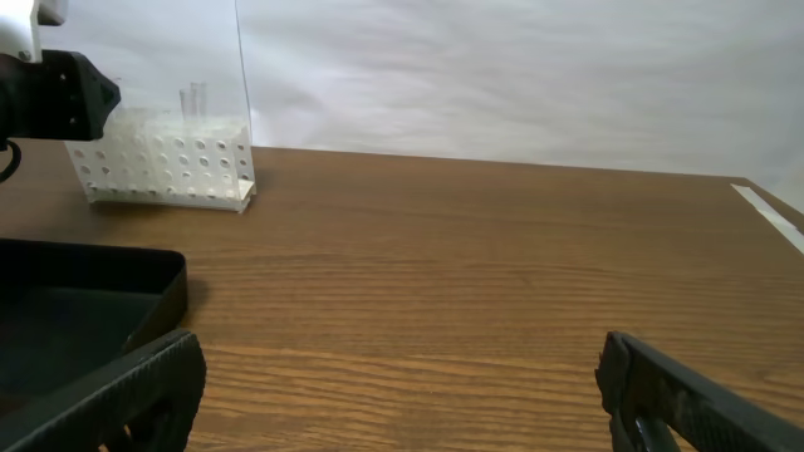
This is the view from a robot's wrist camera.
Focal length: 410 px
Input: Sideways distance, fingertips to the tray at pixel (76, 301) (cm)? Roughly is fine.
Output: 27 to the left
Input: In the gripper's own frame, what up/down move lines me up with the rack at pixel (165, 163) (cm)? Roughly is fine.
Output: 7 down
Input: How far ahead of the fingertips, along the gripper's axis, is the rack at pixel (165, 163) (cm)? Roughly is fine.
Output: 35
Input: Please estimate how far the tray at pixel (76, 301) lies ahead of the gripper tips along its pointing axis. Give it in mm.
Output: 186
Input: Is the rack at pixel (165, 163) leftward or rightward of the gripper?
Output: left
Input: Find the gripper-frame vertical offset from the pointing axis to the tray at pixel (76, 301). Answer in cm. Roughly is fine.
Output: 13 down
